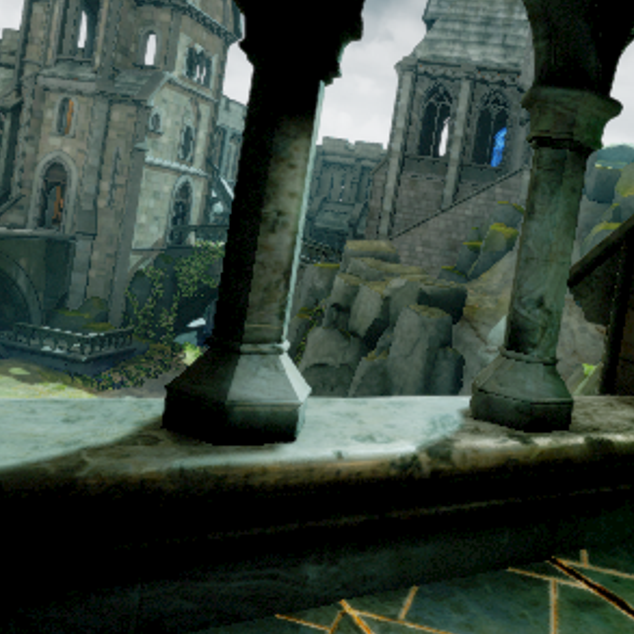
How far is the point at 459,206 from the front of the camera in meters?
35.2

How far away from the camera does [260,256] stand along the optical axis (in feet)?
7.88

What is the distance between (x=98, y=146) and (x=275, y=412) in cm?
3699

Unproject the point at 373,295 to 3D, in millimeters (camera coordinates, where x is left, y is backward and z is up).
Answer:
(-2170, -25513, 871)

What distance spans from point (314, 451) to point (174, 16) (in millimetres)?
38736

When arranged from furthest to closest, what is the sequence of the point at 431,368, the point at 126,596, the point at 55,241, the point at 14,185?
the point at 14,185, the point at 55,241, the point at 431,368, the point at 126,596

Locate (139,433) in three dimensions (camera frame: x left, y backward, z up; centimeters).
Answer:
(56, -240, -36)

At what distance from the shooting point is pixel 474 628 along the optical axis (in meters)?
2.62

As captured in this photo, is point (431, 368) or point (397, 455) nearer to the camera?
point (397, 455)

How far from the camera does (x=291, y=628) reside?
2544 millimetres

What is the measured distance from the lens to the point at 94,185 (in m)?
36.9

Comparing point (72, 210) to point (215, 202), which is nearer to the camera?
point (72, 210)

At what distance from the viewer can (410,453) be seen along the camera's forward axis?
2.57m

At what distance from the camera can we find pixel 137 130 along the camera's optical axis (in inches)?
1418

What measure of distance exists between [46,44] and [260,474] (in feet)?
132

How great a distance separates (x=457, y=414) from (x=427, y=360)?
19.9 m

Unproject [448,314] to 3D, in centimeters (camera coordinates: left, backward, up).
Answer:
(-467, -2380, 13)

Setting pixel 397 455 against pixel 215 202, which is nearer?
pixel 397 455

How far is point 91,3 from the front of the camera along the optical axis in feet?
142

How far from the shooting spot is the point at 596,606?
2850mm

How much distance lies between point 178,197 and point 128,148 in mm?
4608

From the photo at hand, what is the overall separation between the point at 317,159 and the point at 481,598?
191 ft

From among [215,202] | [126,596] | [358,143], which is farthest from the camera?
[358,143]
